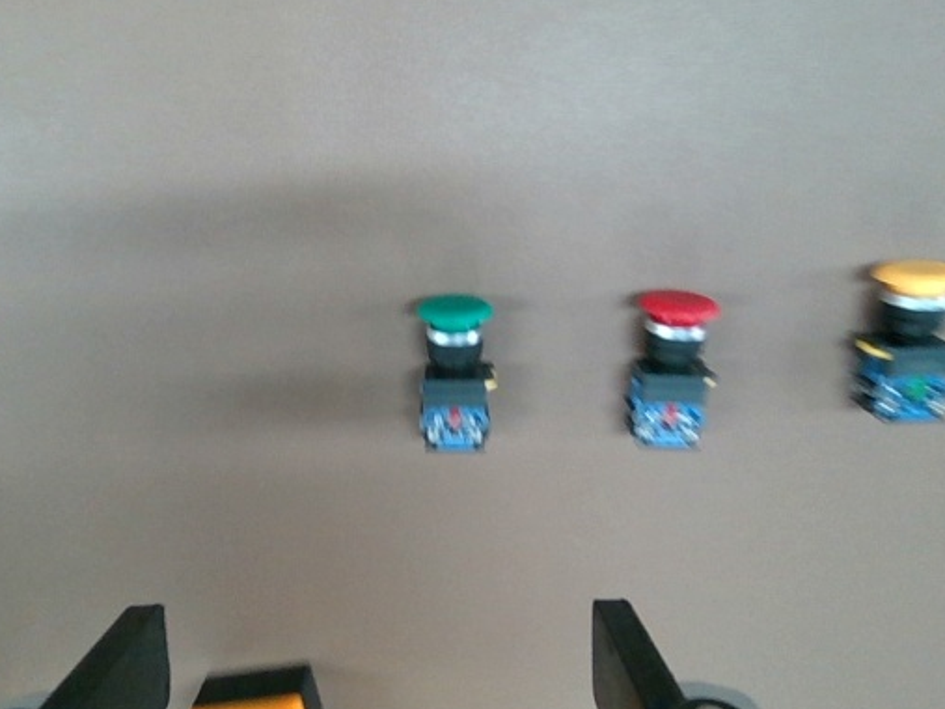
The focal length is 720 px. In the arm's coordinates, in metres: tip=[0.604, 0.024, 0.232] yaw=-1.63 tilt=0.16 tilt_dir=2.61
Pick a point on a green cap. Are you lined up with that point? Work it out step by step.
Green cap: pixel (453, 312)
Spot straight below the gripper: (433, 360)
Error right in the picture: about 0.011 m
Error up in the picture: about 0.025 m
Picture right, in the arm's axes = (cos(yaw), sin(yaw)) = (cos(-1.63), sin(-1.63)) = (-0.059, -0.998)
Picture up, in the arm's axes = (-sin(yaw), cos(yaw)) = (0.998, -0.059)
Move = error right * picture right + error up * picture up = 0.011 * (-0.059, -0.998) + 0.025 * (0.998, -0.059) = (0.024, -0.012) m
Goal = tip + move = (0.604, 0.024) + (0.024, -0.012) = (0.628, 0.012) m
Distance to move = sqrt(0.024^2 + (-0.012)^2) = 0.027 m
Lined up (within 0.02 m)? 0.027 >= 0.02, so no
